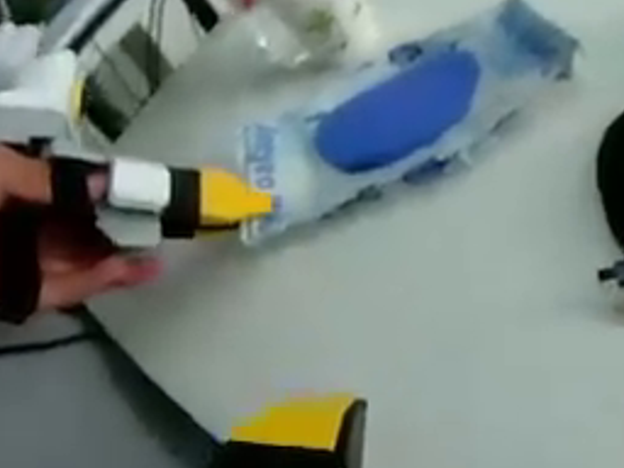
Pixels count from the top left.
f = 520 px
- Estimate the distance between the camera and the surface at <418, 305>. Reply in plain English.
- I'd say 22.6 cm.
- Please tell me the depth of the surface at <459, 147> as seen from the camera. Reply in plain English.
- 25.2 cm, roughly.
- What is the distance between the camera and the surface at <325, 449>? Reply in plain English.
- 9.2 cm or so.
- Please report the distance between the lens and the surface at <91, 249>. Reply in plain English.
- I'd estimate 27.7 cm.
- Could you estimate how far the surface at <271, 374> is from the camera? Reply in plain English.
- That's 25.5 cm.
